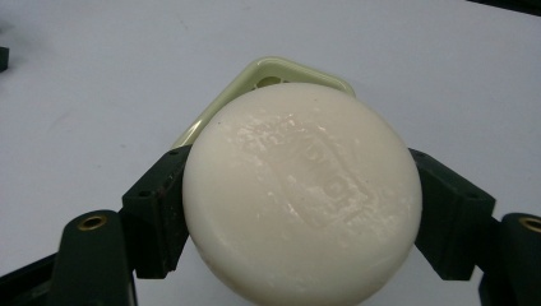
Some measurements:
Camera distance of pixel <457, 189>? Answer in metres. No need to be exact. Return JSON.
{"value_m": 0.07}
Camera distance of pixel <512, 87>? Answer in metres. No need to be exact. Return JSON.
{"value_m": 0.22}
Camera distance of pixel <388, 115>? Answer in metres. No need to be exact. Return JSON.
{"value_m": 0.22}
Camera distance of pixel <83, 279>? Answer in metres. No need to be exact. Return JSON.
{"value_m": 0.05}
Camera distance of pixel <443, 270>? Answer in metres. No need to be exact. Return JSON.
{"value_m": 0.07}
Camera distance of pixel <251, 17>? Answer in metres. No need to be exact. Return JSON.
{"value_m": 0.30}
